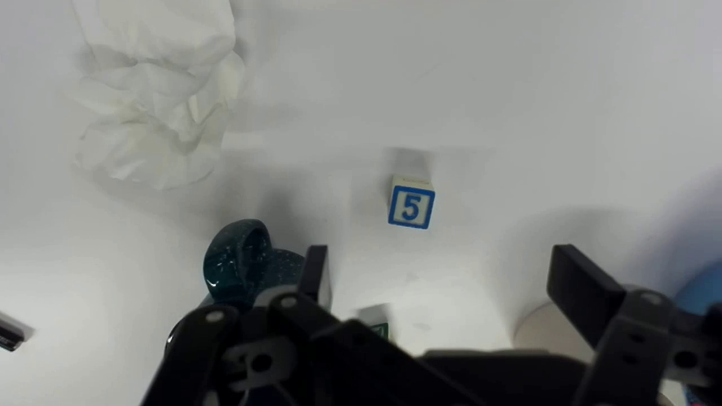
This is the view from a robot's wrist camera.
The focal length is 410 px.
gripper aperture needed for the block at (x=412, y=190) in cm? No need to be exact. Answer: 3 centimetres
